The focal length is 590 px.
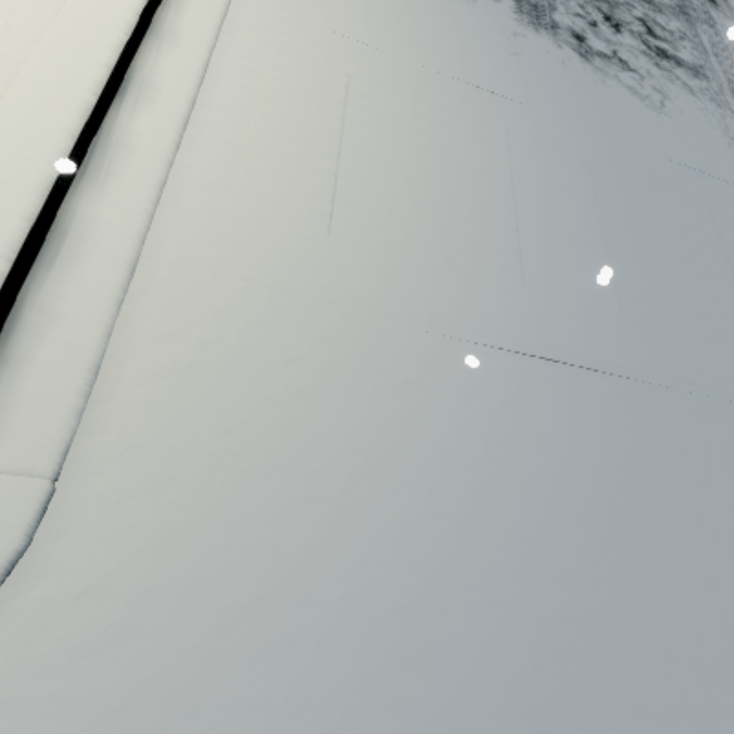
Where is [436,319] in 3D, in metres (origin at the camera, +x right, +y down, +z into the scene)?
(0.46, -0.29, 3.76)

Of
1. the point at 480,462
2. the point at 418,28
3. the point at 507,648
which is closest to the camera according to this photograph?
the point at 507,648

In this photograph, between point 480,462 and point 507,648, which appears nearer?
point 507,648

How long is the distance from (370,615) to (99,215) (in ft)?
8.27

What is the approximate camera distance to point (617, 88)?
6383 mm

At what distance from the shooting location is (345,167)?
4331 mm

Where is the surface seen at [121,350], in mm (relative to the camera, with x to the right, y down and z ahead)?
(-1170, -62, 3097)

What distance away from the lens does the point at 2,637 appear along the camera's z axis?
7.58ft

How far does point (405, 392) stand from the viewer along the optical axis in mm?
3360

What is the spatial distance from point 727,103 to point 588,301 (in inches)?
197

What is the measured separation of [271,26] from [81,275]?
2998 mm

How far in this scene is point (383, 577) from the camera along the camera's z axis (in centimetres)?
273

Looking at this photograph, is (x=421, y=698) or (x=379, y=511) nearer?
(x=421, y=698)

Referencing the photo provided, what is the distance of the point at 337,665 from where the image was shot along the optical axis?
2.47 metres

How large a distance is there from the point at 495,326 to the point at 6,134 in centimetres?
279

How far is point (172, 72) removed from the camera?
14.0 feet

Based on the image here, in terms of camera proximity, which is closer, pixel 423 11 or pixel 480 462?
pixel 480 462

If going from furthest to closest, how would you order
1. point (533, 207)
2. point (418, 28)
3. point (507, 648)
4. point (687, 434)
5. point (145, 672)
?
point (418, 28) > point (533, 207) > point (687, 434) > point (507, 648) > point (145, 672)

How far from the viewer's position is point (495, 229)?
14.5 ft

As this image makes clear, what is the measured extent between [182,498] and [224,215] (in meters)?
1.81

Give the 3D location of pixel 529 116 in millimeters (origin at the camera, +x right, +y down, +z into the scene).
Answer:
(1539, -2309, 5480)

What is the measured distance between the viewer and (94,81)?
367cm

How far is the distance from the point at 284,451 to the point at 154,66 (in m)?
2.85
